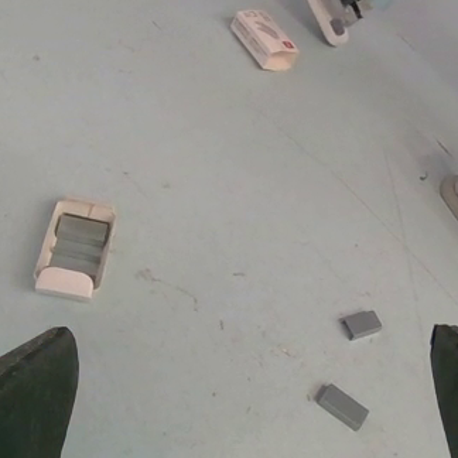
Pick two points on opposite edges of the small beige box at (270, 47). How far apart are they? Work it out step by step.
Physical size ≈ 6.0 cm
Endpoints: (241, 12), (288, 68)
Size in the image = √((288 − 241)² + (68 − 12)²) = 73 px
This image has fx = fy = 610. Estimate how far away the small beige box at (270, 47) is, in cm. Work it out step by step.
Depth = focal length × physical size / size in the image = 610 × 6.0 / 73 = 50.1 cm
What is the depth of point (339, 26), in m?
0.524
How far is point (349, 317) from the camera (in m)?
0.370
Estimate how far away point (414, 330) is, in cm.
38.2
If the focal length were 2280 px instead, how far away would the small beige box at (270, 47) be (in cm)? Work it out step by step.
Depth = focal length × physical size / size in the image = 2280 × 6.0 / 73 = 187.4 cm
